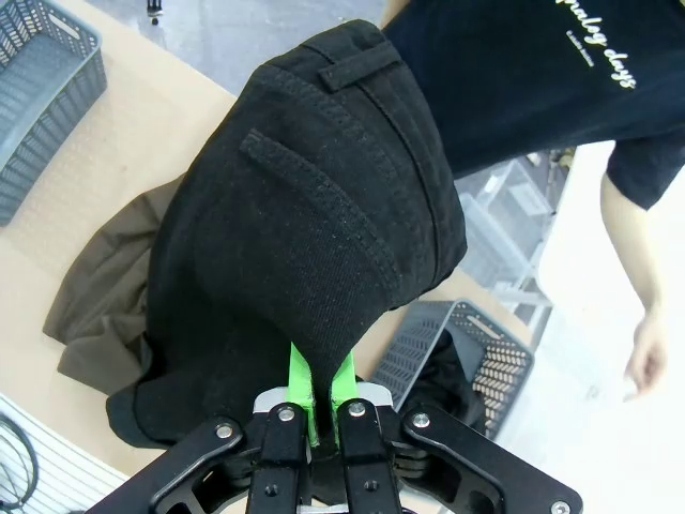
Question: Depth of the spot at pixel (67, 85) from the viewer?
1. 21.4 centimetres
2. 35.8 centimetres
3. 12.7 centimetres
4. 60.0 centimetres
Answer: 2

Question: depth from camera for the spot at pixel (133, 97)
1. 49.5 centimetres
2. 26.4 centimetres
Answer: 1

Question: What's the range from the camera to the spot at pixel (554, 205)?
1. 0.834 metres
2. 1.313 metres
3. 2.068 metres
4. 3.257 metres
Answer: 3

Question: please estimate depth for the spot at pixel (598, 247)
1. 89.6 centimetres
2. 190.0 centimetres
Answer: 1

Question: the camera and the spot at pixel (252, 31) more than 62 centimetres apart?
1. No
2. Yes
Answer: 2

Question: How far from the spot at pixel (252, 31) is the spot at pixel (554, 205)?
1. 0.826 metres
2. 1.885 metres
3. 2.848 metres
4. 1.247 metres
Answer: 2

